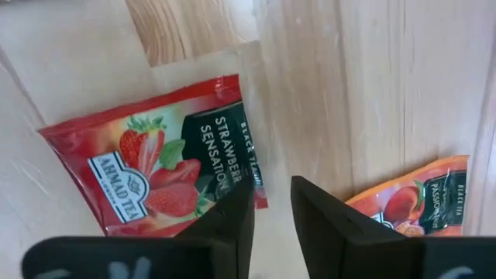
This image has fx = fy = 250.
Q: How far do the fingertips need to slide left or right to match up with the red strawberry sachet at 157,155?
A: Best guess: 1.8 inches left.
